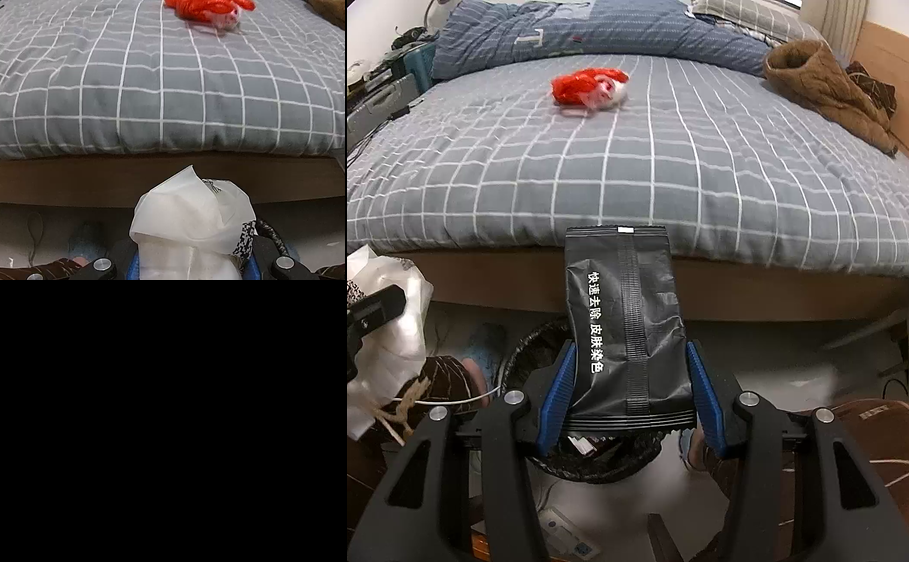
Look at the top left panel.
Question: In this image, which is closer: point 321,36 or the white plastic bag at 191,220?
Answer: That would be the white plastic bag at 191,220.

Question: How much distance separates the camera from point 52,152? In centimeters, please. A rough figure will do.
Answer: Looks like 27 cm.

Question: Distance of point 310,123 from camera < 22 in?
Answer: yes

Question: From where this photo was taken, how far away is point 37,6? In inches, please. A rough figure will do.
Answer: Maybe 20 in.

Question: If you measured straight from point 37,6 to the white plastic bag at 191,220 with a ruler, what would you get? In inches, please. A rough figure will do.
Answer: It's about 29 in.

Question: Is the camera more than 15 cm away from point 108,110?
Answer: yes

